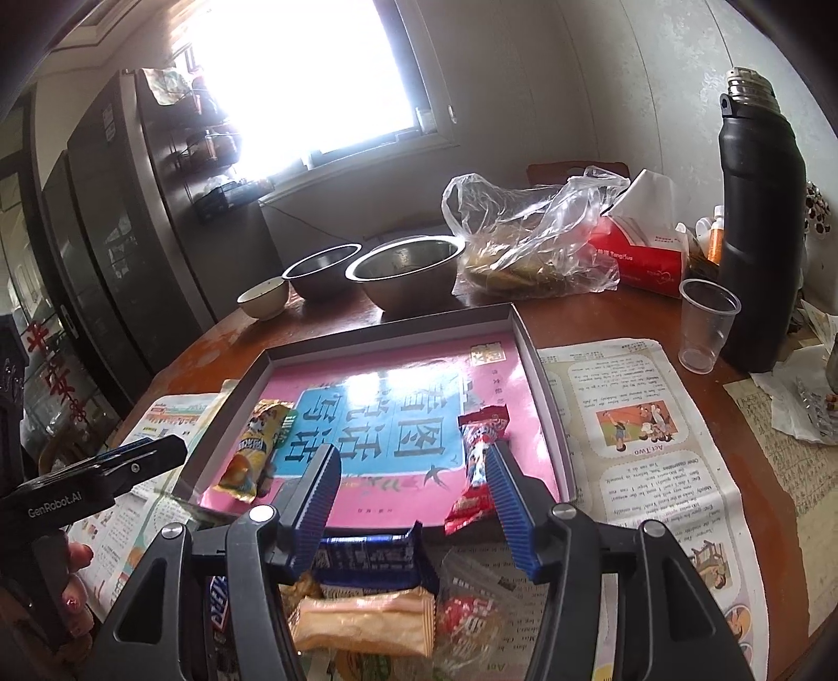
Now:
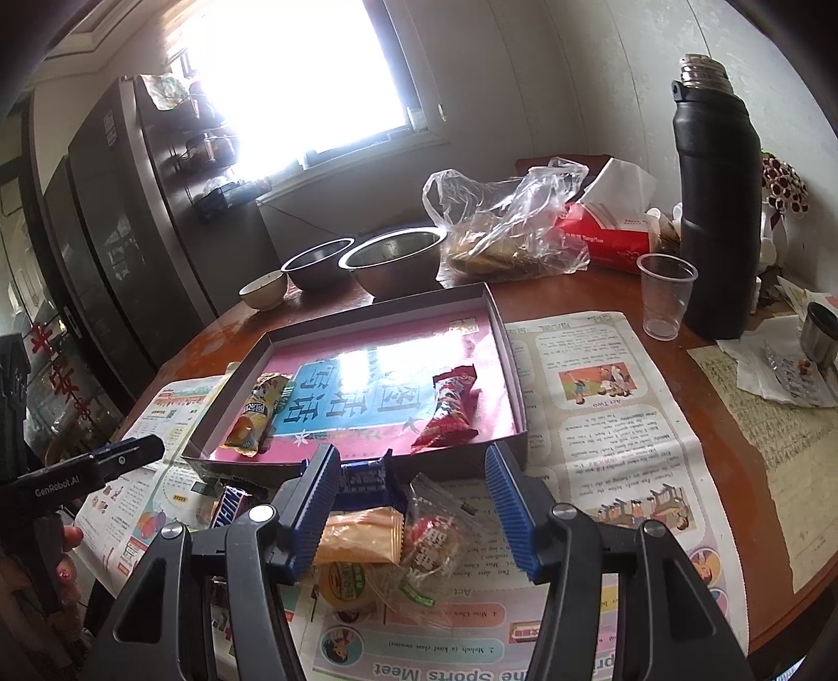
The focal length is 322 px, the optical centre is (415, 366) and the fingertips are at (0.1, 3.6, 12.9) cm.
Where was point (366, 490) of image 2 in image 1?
[390, 569]
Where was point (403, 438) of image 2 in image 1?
[426, 493]
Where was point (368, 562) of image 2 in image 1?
[396, 654]
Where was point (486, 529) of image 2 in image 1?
[522, 601]
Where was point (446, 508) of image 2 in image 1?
[484, 587]
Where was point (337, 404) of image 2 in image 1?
[346, 443]
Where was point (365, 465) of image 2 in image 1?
[389, 542]
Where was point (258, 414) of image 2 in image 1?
[256, 452]
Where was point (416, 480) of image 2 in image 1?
[449, 556]
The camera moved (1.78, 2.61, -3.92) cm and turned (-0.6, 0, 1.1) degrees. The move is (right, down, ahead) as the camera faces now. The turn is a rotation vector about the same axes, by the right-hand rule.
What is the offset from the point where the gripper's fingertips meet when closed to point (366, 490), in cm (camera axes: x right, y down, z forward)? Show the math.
Same point in image 1: (390, 569)
Lens distortion: too large to triangulate
Estimated depth ≈ 17.4 cm
Right of the camera ≈ -2.8 cm
Down from the camera ≈ 7.1 cm
Offset = (right, down, depth) - fingertips = (-2.8, 7.1, 17.4) - (0.1, 3.6, 12.9) = (-2.9, 3.5, 4.5) cm
Would closing now pinch that exact spot? no
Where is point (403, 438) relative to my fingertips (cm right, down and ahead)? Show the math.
Same point in image 1: (426, 493)
Lens distortion: too large to triangulate
Estimated depth ≈ 24.2 cm
Right of the camera = (x - centre x) × depth / focal length = (403 - 415) × 24.2 / 322 = -0.9 cm
Down from the camera = (y - centre y) × depth / focal length = (438 - 366) × 24.2 / 322 = 5.4 cm
Offset = (right, down, depth) - fingertips = (-0.9, 5.4, 24.2) - (0.1, 3.6, 12.9) = (-1.0, 1.8, 11.3) cm
Would closing now pinch that exact spot? no
